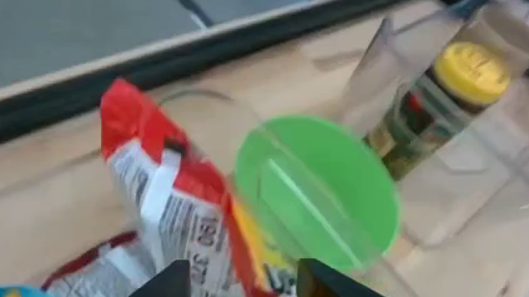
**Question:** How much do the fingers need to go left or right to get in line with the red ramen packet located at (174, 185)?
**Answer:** left 1.0 inches

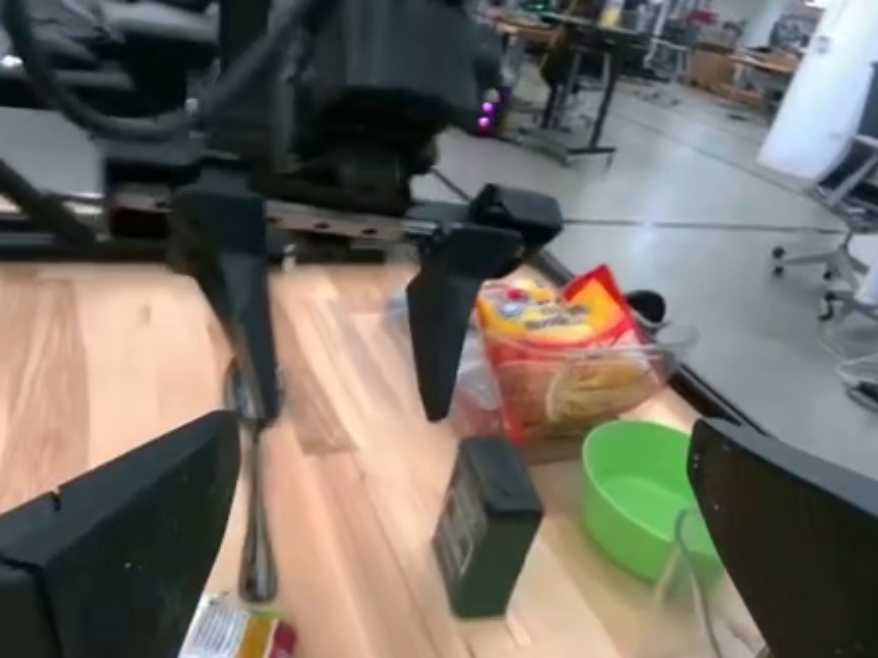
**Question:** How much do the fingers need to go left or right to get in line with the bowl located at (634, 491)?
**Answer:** right 5.8 inches

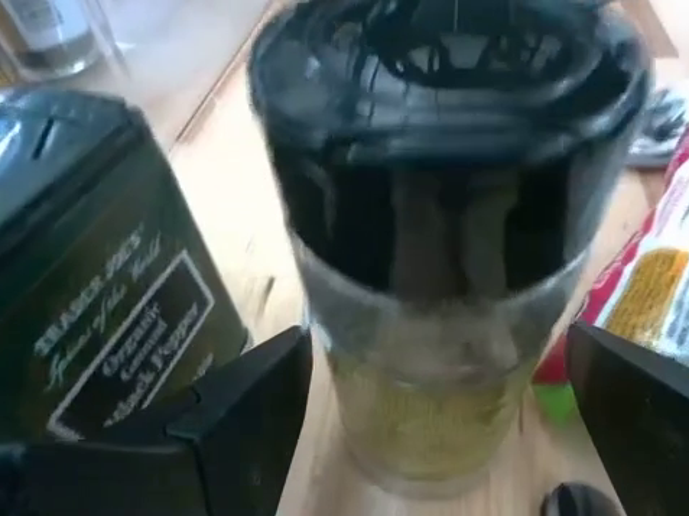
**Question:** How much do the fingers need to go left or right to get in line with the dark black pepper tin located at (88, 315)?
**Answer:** left 2.6 inches

